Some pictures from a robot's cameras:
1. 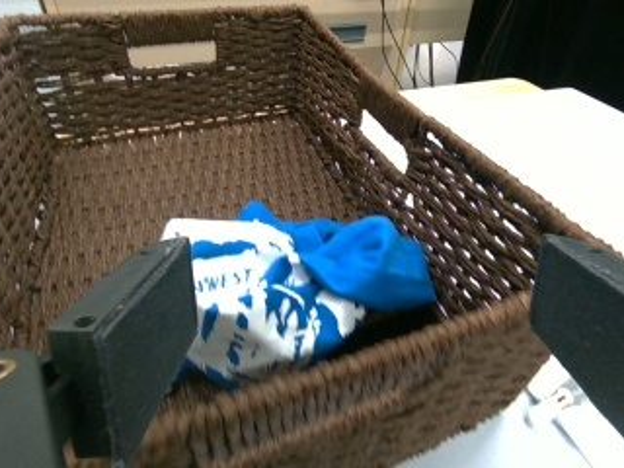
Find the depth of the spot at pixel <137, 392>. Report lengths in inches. 2.8
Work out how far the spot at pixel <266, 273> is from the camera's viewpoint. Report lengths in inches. 8.5
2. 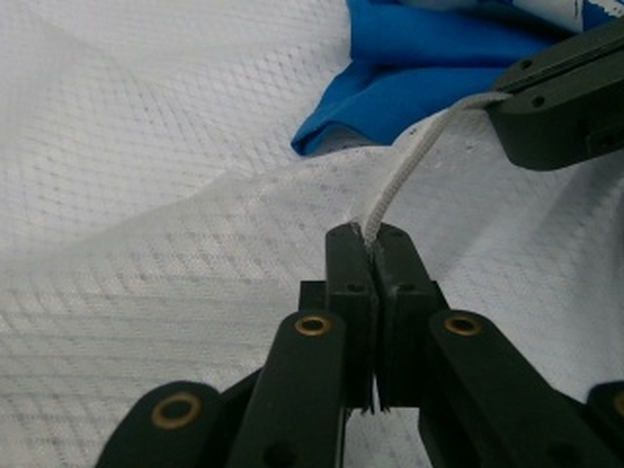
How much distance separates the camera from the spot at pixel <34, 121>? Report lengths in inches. 7.9
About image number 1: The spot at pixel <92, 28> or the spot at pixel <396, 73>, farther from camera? spot at pixel <396, 73>
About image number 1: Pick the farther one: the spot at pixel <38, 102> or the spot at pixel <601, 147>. spot at pixel <601, 147>
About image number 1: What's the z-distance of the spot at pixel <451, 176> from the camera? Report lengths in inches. 9.9
